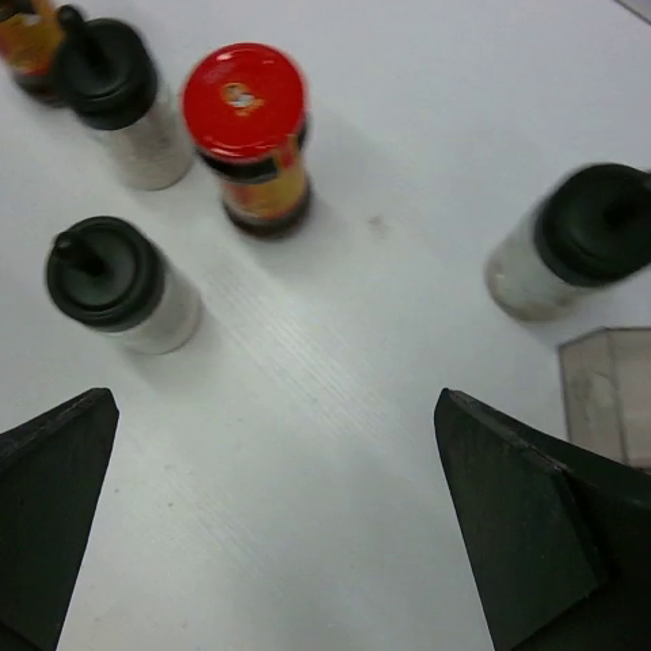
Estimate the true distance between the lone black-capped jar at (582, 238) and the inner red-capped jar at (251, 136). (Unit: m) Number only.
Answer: 0.174
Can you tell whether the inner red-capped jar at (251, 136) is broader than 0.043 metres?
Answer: Yes
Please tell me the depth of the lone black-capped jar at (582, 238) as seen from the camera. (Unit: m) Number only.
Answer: 0.266
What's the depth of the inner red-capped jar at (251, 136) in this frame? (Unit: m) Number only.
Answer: 0.265
